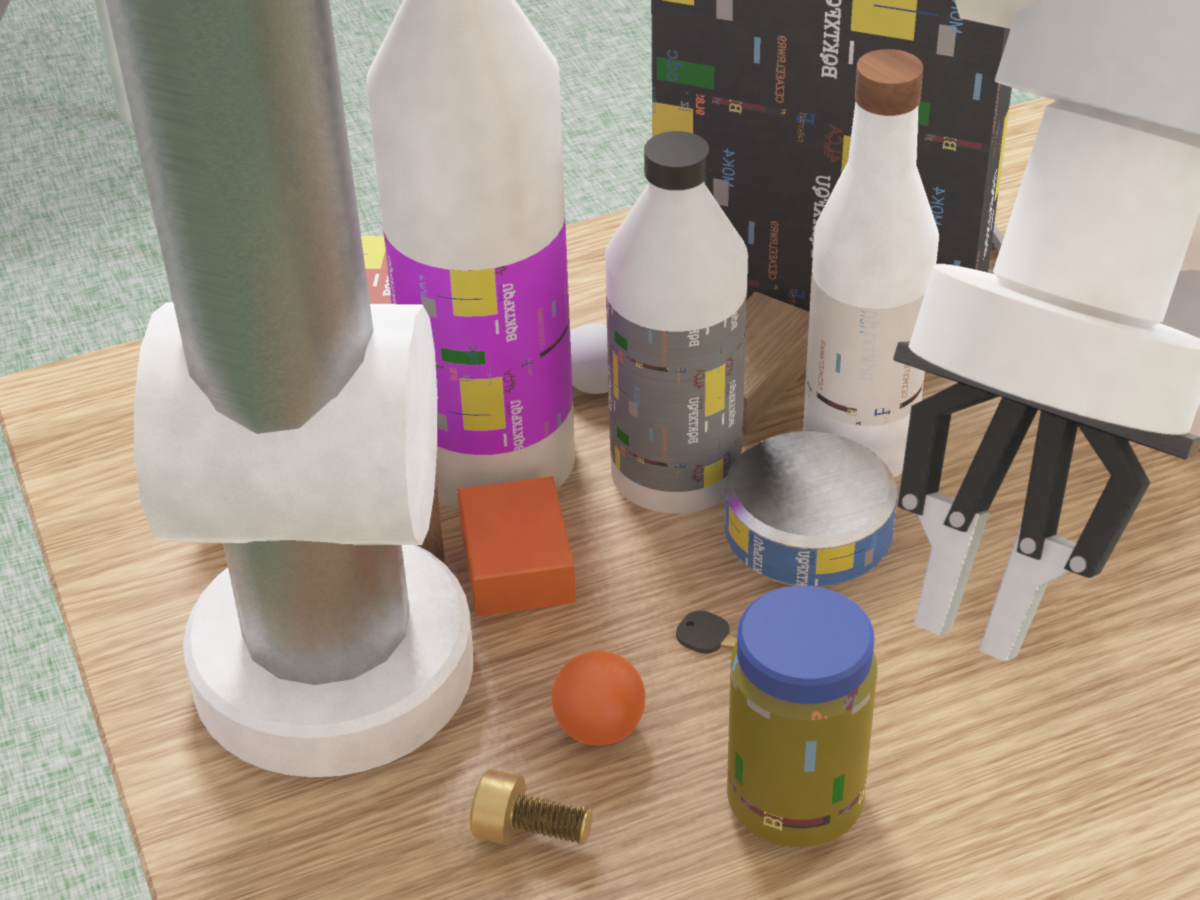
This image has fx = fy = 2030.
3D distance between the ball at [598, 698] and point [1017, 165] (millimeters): 539
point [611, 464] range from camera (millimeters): 1058
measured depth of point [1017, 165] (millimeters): 1272
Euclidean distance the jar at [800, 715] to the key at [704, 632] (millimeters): 159
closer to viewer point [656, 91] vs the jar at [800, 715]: jar at [800, 715]
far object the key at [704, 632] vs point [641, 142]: point [641, 142]
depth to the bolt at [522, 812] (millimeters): 874
